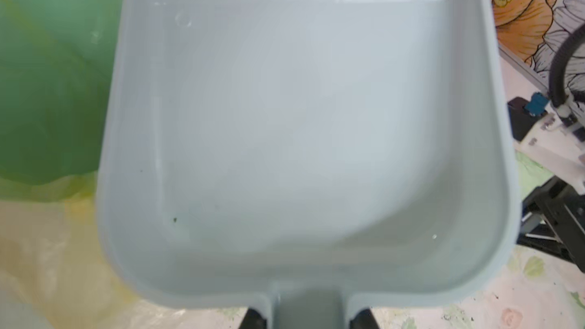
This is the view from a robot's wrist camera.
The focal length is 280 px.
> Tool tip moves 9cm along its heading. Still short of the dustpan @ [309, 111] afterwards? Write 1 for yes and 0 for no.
0
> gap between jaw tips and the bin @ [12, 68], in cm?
30.7cm
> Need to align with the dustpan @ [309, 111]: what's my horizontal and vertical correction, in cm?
right: 0.1cm, then up: 4.7cm
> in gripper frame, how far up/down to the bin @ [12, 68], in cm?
up: 3.0cm
